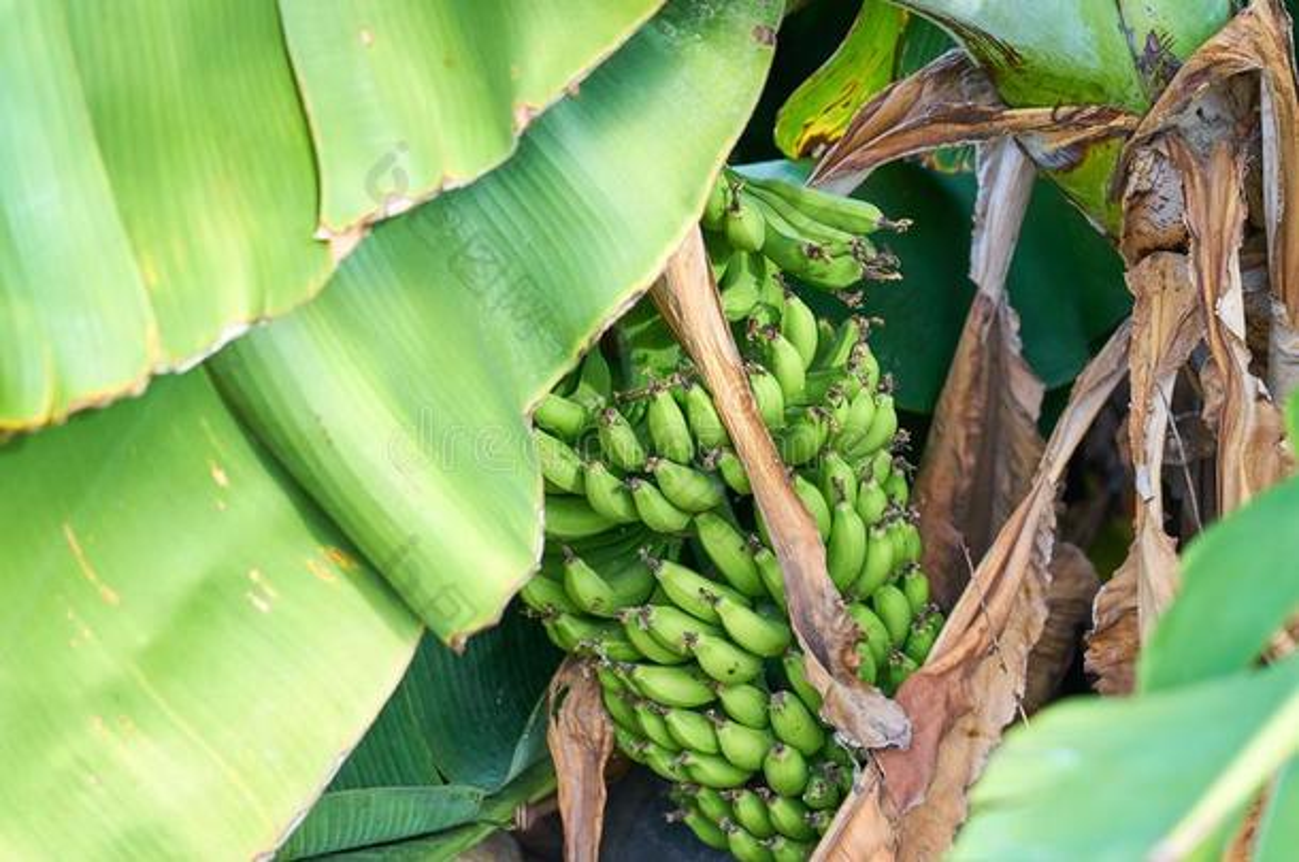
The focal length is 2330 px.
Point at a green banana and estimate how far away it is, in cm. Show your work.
Position in the image: (797, 222)
Endpoints: (746, 192), (850, 247)
Apparent size = √((850 - 746)² + (247 - 192)²) = 118 px
Real size ≈ 12.1 cm
Depth = focal length · real size / apparent size = 2330 · 12.1 / 118 = 238.9 cm
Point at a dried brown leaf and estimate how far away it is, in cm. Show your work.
Position in the image: (776, 503)
Endpoints: (678, 252), (874, 746)
Apparent size = √((874 - 678)² + (746 - 252)²) = 531 px
Real size ≈ 51.5 cm
Depth = focal length · real size / apparent size = 2330 · 51.5 / 531 = 226.0 cm
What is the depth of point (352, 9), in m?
1.945
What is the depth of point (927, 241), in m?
2.808
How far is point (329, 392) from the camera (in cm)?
200.9
